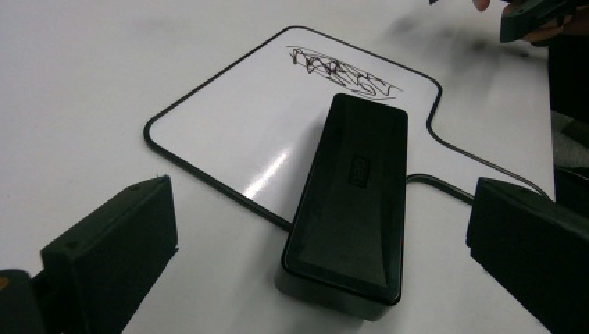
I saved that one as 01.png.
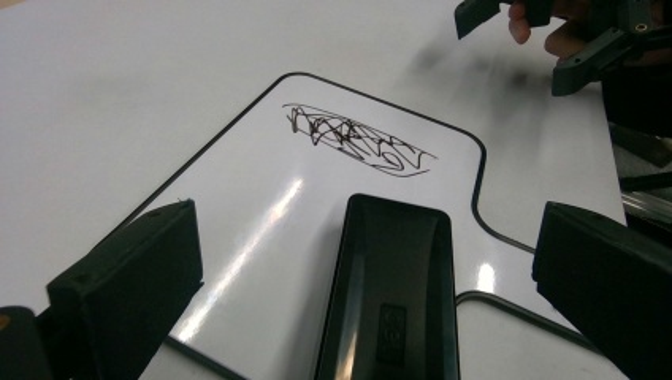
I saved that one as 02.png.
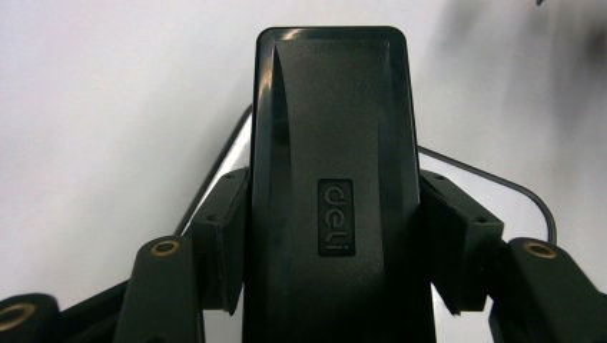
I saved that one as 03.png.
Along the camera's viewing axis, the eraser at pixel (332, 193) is 80 mm out.
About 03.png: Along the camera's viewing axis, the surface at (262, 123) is 85 mm out.
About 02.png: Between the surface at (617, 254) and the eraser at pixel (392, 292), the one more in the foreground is the surface at (617, 254).
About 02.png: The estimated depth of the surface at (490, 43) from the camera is 364 mm.
